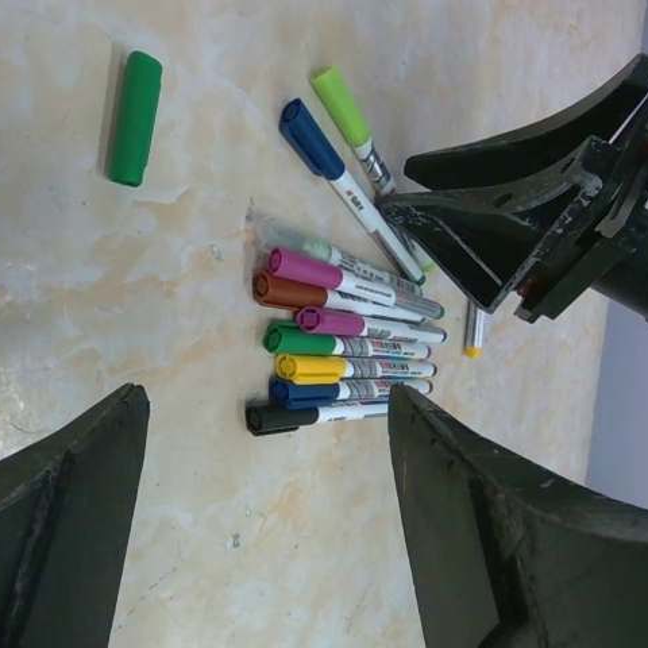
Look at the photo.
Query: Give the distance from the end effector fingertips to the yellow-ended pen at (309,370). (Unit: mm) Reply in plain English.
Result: Around 119 millimeters, I'd say.
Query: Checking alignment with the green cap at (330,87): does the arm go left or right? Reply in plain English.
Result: The answer is right.
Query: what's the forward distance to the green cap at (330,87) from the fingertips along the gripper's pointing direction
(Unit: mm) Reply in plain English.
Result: The green cap at (330,87): 167 millimeters.
